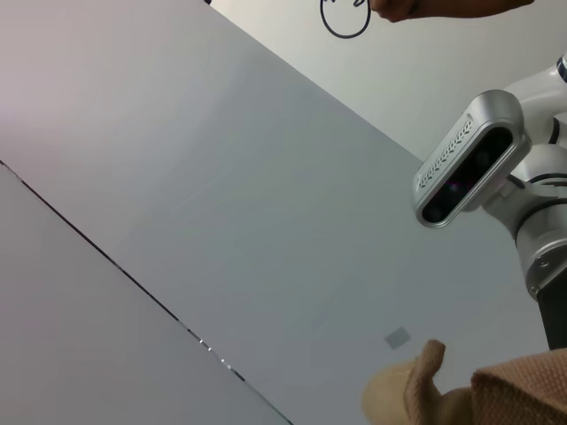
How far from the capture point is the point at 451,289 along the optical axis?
27.29 inches

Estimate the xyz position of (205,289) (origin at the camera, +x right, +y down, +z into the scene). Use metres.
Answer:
(-0.109, 0.110, 0.806)

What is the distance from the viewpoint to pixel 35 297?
734 millimetres

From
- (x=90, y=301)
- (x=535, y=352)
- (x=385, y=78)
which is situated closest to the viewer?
(x=535, y=352)

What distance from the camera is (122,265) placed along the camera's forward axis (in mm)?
850

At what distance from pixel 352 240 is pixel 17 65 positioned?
0.636m

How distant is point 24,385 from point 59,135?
0.416 m

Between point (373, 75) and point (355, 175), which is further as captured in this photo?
point (373, 75)

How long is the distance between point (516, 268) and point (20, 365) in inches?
24.26

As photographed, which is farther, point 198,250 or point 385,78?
point 385,78

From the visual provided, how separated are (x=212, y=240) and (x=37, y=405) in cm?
30.9

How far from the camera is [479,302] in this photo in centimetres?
68.2

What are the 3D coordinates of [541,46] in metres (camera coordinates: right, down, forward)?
(0.822, -0.529, 1.699)

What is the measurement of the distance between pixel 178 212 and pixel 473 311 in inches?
17.26

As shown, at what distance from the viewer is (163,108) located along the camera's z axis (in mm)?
828

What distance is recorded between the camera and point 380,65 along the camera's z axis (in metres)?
1.861

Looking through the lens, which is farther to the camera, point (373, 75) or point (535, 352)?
point (373, 75)

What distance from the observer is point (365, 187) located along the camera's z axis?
729 mm

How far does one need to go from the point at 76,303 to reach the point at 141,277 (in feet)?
0.352

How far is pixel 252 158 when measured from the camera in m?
0.782

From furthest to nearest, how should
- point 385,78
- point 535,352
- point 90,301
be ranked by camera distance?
point 385,78 > point 90,301 > point 535,352

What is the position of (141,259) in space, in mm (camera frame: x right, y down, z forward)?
(-212, 69, 841)

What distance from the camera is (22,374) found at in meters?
0.657
